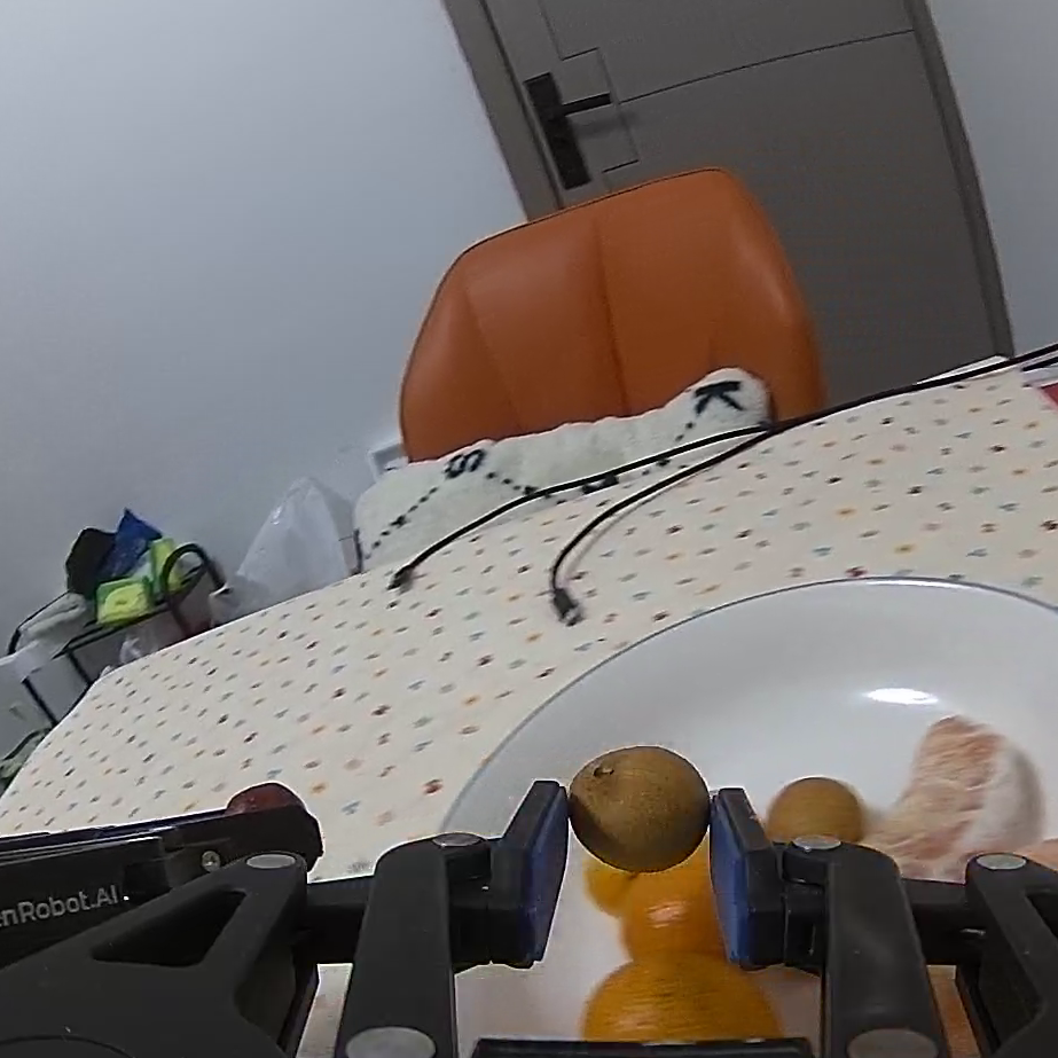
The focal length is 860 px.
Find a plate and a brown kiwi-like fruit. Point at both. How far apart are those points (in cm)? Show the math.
Plate: pixel (848, 644), depth: about 27.9 cm
Brown kiwi-like fruit: pixel (637, 821), depth: about 13.3 cm
Gap across the image: about 7.1 cm
Depth gap = 27.9 - 13.3 = 14.6 cm
Straight-line distance = sqrt(gap across the image^2 + depth gap^2) = sqrt(7.1^2 + 14.6^2) = 16.2 cm
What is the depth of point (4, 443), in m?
1.73
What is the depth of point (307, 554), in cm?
163.0
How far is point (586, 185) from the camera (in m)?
1.53
